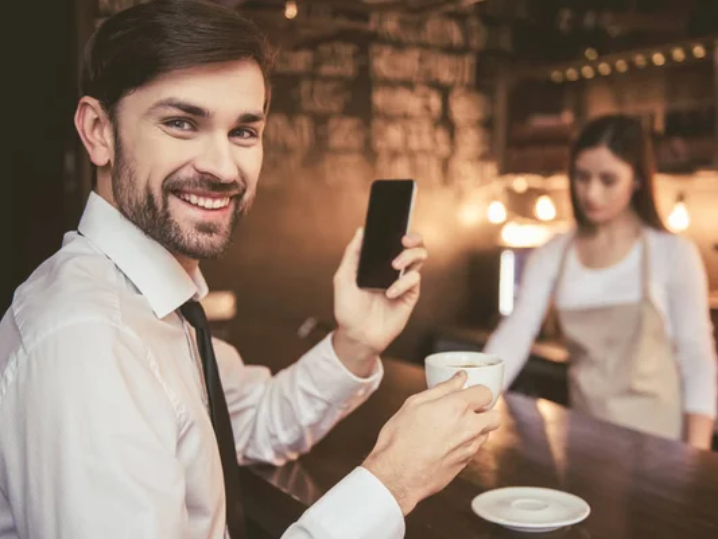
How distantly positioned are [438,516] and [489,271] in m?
3.94

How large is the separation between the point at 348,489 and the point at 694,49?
360cm

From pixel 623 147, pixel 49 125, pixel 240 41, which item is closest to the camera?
pixel 240 41

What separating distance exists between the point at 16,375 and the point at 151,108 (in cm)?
43

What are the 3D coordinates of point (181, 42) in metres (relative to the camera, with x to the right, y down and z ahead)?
(-0.26, -0.33, 1.13)

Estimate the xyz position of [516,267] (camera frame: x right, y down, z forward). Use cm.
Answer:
(100, -1, 490)

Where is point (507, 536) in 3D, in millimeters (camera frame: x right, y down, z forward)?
(230, 415, 1199)

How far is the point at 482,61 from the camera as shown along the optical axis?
5.02 metres

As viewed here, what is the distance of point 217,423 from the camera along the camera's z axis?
127 centimetres

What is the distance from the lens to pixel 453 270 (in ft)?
16.5

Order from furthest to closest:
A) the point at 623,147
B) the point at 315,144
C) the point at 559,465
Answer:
1. the point at 315,144
2. the point at 623,147
3. the point at 559,465

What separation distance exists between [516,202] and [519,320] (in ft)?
9.18

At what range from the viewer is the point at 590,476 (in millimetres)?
1460

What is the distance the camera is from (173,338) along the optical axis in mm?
1183

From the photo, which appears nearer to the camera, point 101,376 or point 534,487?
point 101,376

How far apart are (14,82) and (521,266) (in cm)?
305

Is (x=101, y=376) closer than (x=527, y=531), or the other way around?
(x=101, y=376)

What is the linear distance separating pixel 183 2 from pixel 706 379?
1885 millimetres

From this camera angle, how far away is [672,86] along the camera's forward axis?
14.0 ft

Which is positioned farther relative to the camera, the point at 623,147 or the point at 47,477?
the point at 623,147

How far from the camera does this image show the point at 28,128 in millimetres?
3540

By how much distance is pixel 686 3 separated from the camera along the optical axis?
4.09 m

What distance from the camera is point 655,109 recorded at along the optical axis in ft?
14.1
